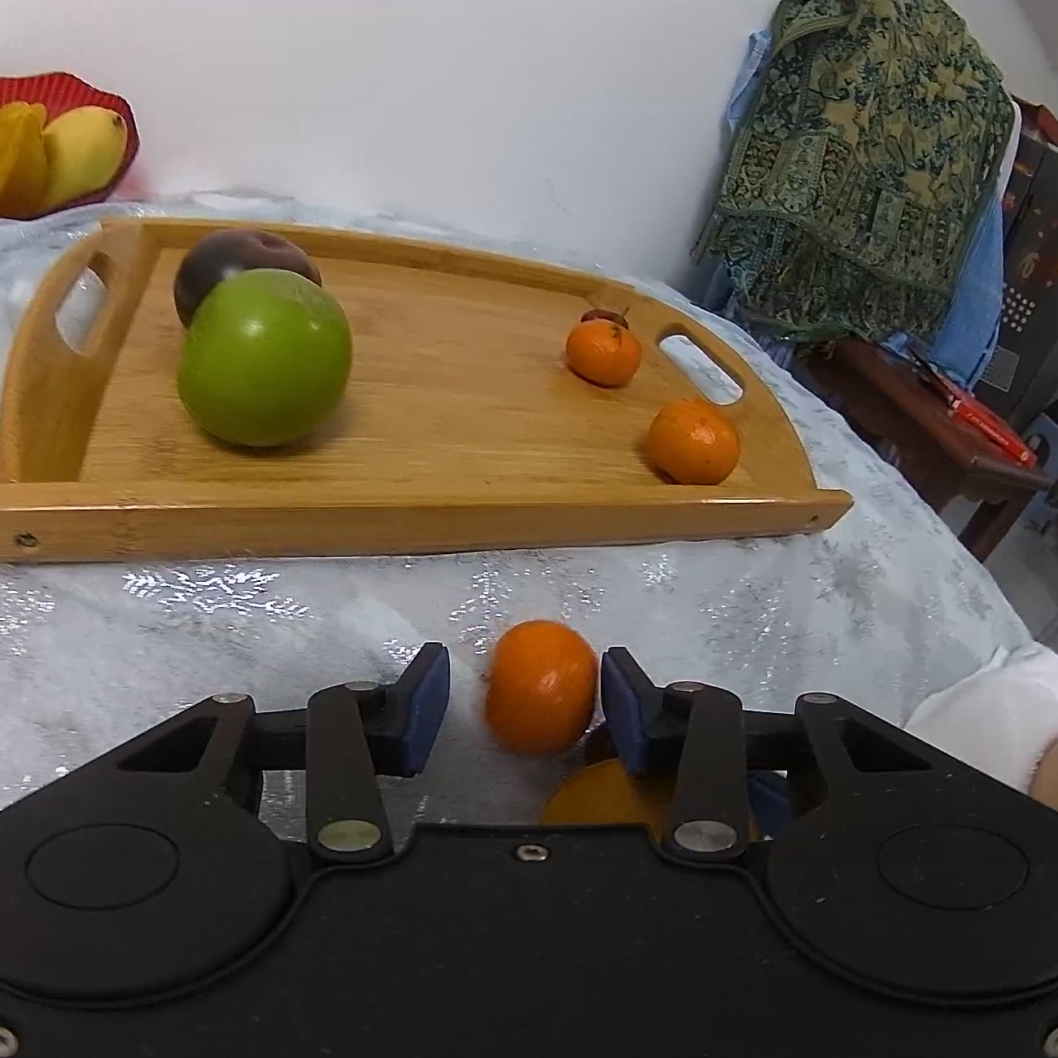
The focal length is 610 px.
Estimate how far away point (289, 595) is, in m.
0.165
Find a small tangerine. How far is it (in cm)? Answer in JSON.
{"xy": [542, 686], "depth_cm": 13.9}
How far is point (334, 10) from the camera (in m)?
0.427
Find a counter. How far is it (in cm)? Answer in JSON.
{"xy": [126, 642], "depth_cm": 13.5}
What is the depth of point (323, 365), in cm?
17.6
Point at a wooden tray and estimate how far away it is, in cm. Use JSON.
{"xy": [388, 530], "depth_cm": 17.8}
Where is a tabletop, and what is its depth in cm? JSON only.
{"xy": [86, 651], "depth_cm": 12.7}
